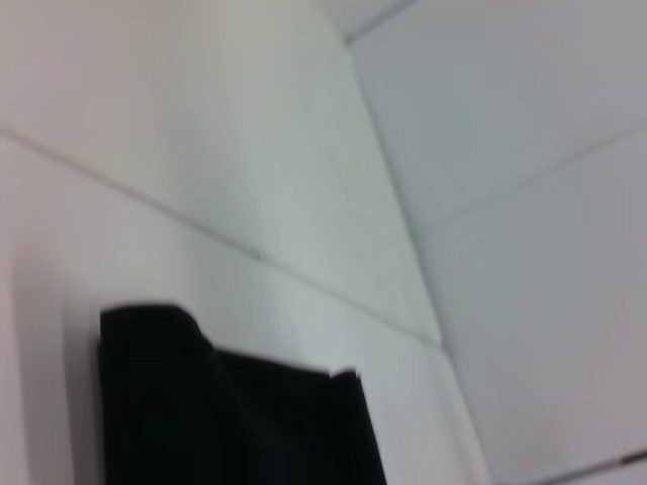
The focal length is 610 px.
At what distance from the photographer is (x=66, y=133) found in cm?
35.1

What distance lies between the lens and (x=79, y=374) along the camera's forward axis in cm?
29.0

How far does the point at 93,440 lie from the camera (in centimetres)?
28.2

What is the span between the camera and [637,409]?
28.98 inches

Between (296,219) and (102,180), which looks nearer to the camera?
(102,180)

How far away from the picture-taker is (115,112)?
1.317 feet

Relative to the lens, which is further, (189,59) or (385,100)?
(385,100)

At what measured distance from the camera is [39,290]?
11.42 inches

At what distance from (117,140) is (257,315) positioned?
0.513 feet

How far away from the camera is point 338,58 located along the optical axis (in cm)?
100.2

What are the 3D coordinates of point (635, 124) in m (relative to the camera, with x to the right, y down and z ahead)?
(0.412, -0.157, 0.805)

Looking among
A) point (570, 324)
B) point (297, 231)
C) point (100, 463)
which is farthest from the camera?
point (570, 324)

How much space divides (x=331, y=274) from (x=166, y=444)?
1.078 feet

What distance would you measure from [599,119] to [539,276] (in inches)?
8.82

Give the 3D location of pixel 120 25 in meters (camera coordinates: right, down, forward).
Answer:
(-0.142, -0.160, 0.450)

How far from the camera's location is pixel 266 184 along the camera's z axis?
559 millimetres

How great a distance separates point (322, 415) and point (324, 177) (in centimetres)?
32.4
